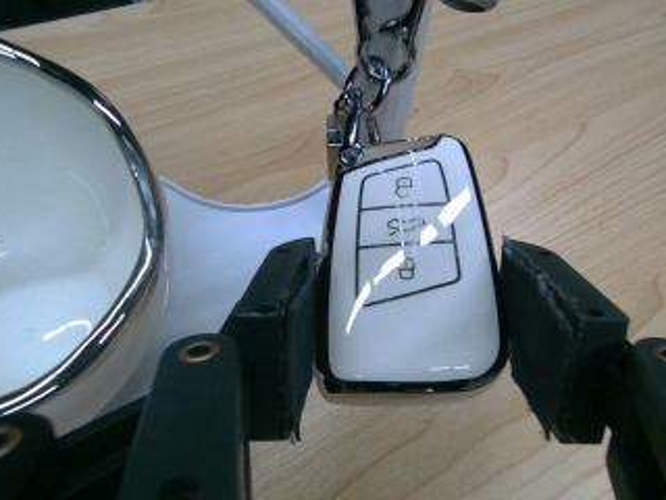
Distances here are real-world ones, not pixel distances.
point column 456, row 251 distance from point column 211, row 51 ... 10 inches
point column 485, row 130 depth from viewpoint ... 10 inches
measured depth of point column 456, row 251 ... 4 inches
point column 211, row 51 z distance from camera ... 12 inches
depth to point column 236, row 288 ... 7 inches
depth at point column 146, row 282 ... 5 inches
